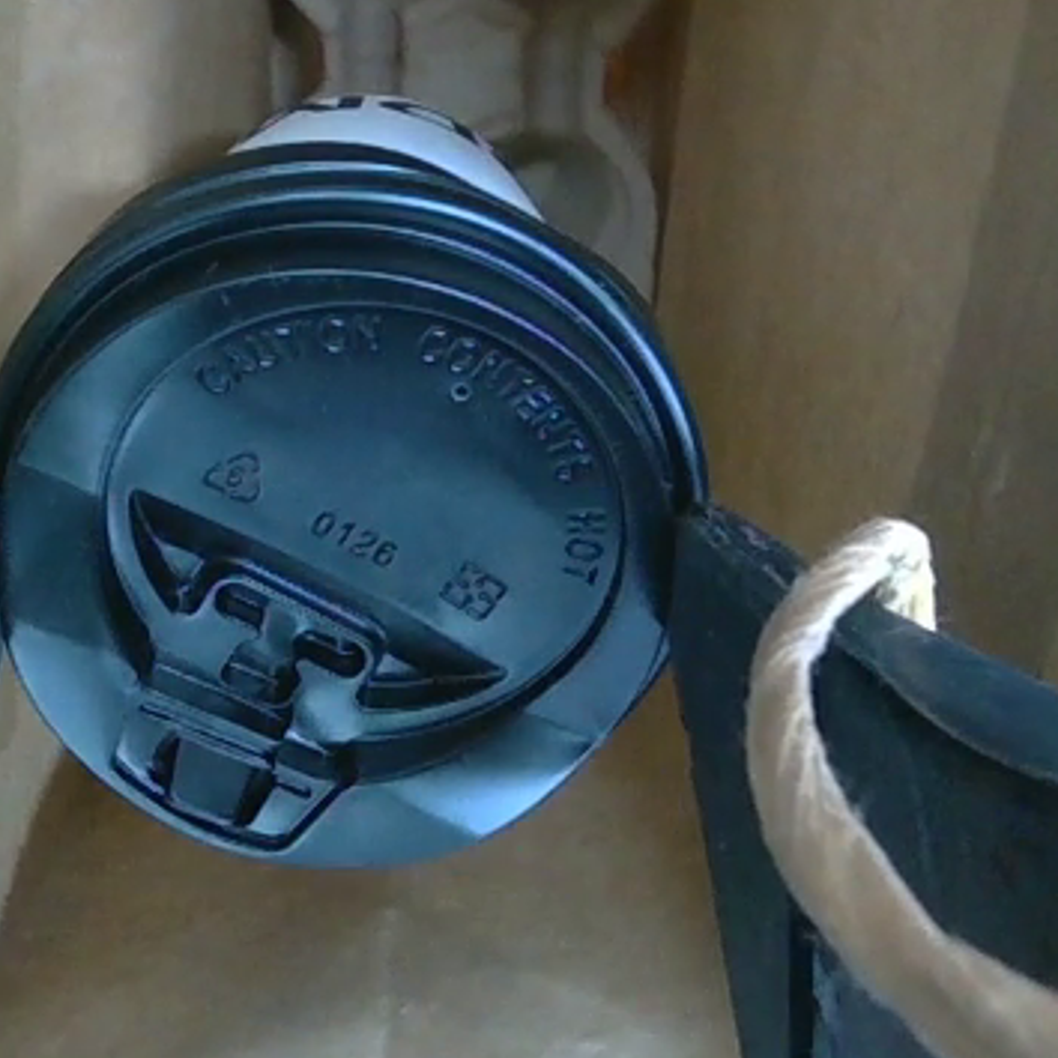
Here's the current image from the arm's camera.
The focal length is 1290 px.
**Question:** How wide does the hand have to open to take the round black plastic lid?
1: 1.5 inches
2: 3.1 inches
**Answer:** 2

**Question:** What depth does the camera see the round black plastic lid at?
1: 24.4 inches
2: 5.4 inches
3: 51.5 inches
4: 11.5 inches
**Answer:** 2

